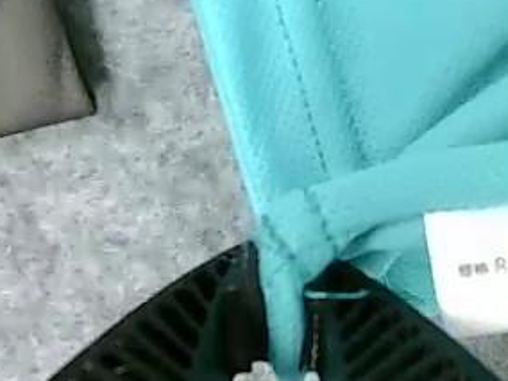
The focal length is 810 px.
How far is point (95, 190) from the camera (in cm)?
15.3
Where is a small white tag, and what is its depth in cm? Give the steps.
Pixel: (482, 251)
Edges: (478, 210), (494, 331)
Size in the image = sqrt((494 - 478)^2 + (331 - 210)^2) = 122 px
Actual size: about 1.9 cm
Depth = focal length * actual size / size in the image = 810 * 1.9 / 122 = 12.6 cm
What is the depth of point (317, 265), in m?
0.126
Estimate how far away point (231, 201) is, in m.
0.153
